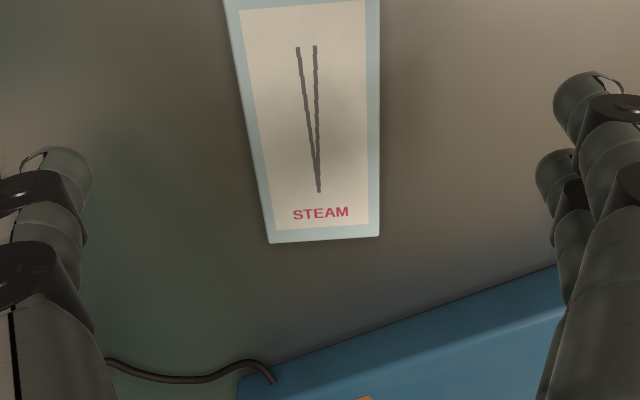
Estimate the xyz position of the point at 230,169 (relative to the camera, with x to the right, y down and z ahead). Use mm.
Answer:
(-51, -17, 248)

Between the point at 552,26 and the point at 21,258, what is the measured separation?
226 millimetres

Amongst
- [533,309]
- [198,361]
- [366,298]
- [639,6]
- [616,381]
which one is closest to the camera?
[616,381]

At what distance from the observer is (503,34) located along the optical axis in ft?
0.68

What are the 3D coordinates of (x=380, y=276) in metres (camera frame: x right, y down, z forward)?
(0.041, 0.052, 0.298)

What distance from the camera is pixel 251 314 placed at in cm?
31.9

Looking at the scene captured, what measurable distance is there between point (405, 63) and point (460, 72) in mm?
28

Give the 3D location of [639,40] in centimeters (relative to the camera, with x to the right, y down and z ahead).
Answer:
(15.3, -7.7, 21.0)

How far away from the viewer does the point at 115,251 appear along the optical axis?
28.2 cm

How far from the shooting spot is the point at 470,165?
0.25 meters

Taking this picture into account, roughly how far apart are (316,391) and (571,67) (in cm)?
25.7

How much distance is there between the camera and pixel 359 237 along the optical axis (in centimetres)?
27.2

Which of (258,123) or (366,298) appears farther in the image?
(366,298)

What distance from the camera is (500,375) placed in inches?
11.74

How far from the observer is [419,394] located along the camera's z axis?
31.0 cm

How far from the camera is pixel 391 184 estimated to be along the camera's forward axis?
25.5 cm

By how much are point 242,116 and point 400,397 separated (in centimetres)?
22.5

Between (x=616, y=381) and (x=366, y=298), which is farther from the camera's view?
(x=366, y=298)

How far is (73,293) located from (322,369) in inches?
10.37

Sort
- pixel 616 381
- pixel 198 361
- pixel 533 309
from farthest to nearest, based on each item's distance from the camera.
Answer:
pixel 198 361 > pixel 533 309 > pixel 616 381

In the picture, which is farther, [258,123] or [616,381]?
[258,123]

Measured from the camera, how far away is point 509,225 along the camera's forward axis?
274 millimetres

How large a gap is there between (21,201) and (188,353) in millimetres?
275
